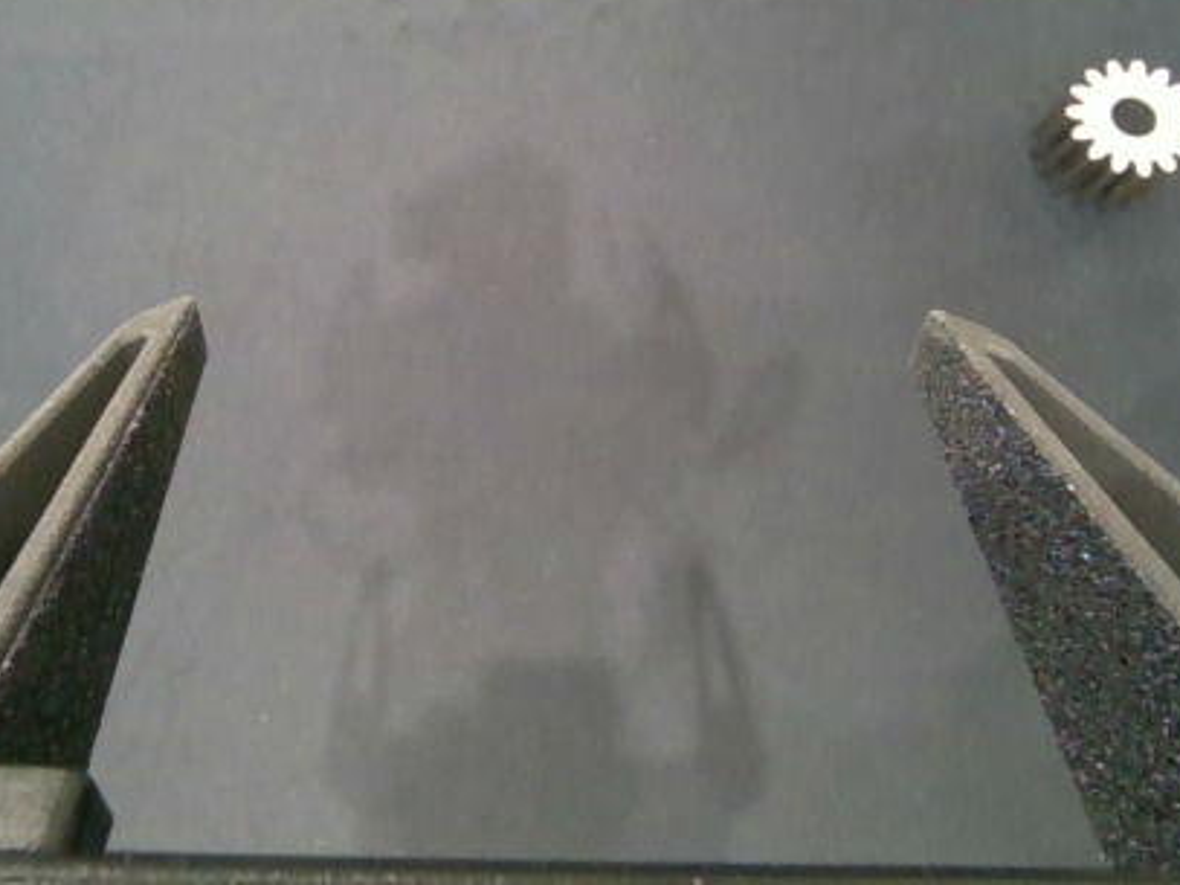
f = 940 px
For the gear at (1114, 140), the width is 40 mm.
Looking through the camera, the gear at (1114, 140) is about 306 mm away.
